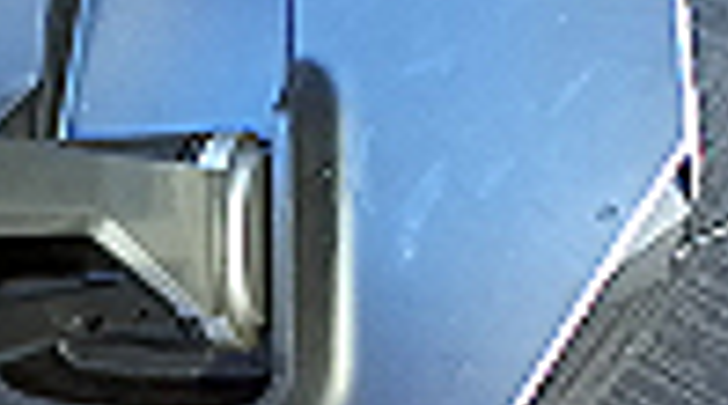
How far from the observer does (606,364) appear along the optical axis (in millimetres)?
660

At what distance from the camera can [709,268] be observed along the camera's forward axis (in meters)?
0.644

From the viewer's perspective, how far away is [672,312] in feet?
2.131

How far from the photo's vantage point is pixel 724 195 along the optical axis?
633mm
